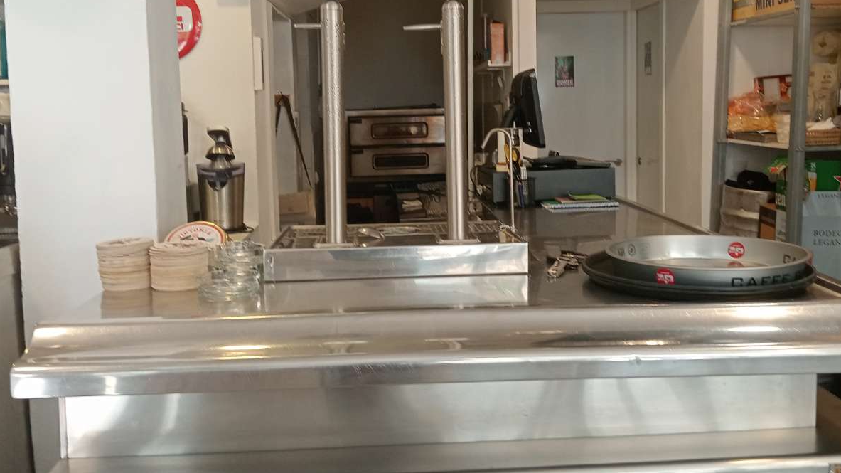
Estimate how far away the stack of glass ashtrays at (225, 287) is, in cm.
147.0
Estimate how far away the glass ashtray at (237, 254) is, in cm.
147.5
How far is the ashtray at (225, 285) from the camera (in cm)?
147.0
